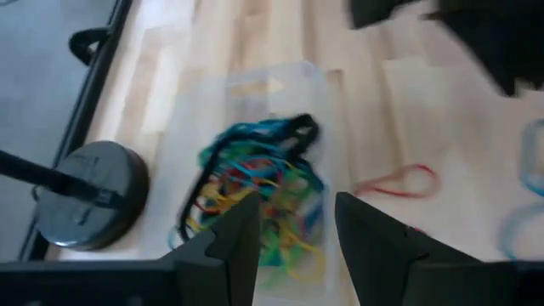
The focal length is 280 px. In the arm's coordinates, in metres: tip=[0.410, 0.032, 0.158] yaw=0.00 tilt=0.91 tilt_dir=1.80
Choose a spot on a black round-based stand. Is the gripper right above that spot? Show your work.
Black round-based stand: pixel (86, 221)
Spot straight below the gripper: (336, 263)
Error right in the image ≈ -0.251 m
Error up in the image ≈ 0.046 m
Image right, in the arm's axes = (cos(yaw), sin(yaw)) = (cos(0.00), sin(0.00)) = (1.000, 0.000)
Image up, in the arm's axes = (-sin(yaw), cos(yaw)) = (0.000, 1.000)
Move = error right · image right + error up · image up = -0.251 · (1.000, 0.000) + 0.046 · (0.000, 1.000) = (-0.251, 0.046) m
Target = tip + move = (0.410, 0.032) + (-0.251, 0.046) = (0.159, 0.078) m
Length of the move = √((-0.251)² + 0.046²) = 0.255 m
Lined up (within 0.02 m)? 0.255 ≥ 0.02, so no
